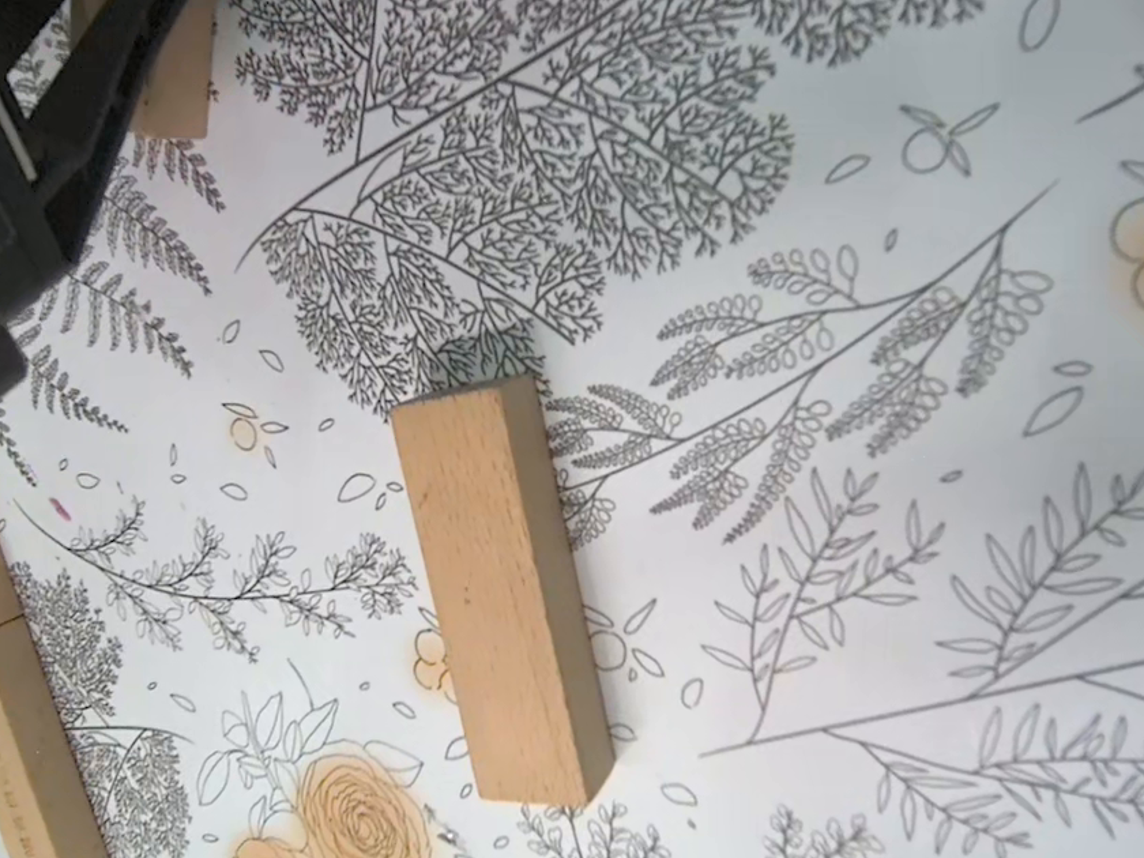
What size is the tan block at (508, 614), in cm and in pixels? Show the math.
Real size ≈ 7.5 cm
Endpoints: (461, 391), (548, 803)
Size in the image = √((548 − 461)² + (803 − 391)²) = 421 px
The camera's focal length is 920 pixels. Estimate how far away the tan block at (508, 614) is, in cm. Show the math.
Depth = focal length × real size / size in the image = 920 × 7.5 / 421 = 16.4 cm
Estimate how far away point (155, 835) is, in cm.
25.9
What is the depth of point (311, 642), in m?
0.214
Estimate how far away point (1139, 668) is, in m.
0.135
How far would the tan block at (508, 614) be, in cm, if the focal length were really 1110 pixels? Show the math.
Depth = focal length × real size / size in the image = 1110 × 7.5 / 421 = 19.8 cm
